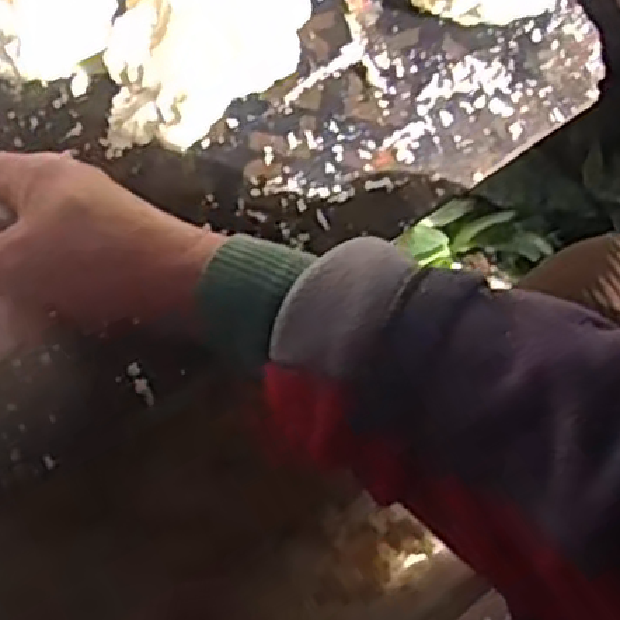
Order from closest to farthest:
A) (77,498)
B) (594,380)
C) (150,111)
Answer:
(594,380)
(150,111)
(77,498)

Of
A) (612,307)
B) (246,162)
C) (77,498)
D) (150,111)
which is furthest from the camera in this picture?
(77,498)

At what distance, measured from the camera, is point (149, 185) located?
19.24 inches

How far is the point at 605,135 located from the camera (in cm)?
72.3

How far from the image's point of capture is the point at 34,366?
46.7cm

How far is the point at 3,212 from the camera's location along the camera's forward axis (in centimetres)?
39.6

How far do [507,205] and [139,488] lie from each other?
1.349 feet

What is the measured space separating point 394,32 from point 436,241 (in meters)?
0.320

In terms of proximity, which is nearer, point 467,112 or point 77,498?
point 467,112

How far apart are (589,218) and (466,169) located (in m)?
0.312

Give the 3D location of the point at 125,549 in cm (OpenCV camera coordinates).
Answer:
(-12.3, 15.8, 62.2)

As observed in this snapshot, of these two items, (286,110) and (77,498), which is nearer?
(286,110)

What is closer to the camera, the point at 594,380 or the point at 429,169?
the point at 594,380

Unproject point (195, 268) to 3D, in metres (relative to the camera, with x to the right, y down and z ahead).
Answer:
(-0.044, -0.016, 0.361)

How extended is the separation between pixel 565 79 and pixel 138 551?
1.300 ft

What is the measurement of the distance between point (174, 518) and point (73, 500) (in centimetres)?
6.8

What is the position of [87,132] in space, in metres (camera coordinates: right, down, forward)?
(-0.116, -0.093, 0.483)

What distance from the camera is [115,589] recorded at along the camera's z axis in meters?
0.620

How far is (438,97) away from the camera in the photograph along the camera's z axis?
1.689ft

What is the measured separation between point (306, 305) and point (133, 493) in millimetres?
325

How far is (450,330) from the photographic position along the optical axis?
1.111 feet

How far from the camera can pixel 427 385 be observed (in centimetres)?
33.4

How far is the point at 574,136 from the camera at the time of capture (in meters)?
0.750
